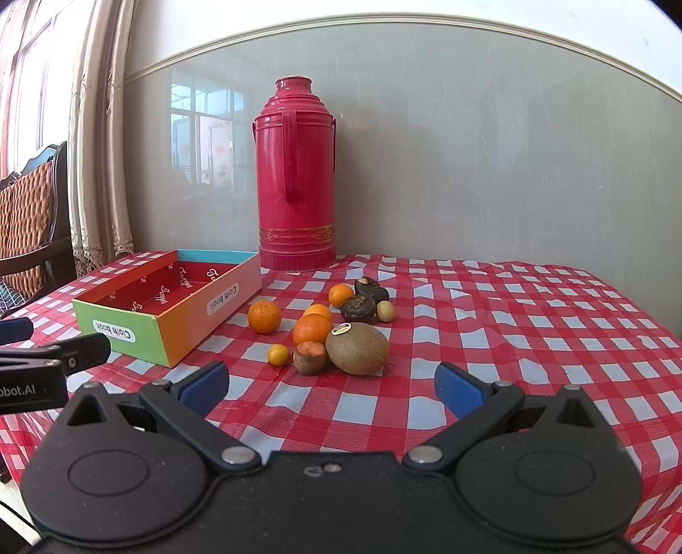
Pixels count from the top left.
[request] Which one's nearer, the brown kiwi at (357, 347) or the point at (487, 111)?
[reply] the brown kiwi at (357, 347)
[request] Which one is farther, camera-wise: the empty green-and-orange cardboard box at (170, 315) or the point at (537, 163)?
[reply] the point at (537, 163)
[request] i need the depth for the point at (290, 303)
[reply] 425 millimetres
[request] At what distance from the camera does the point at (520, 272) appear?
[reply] 533 millimetres
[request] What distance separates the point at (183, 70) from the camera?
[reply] 605 millimetres
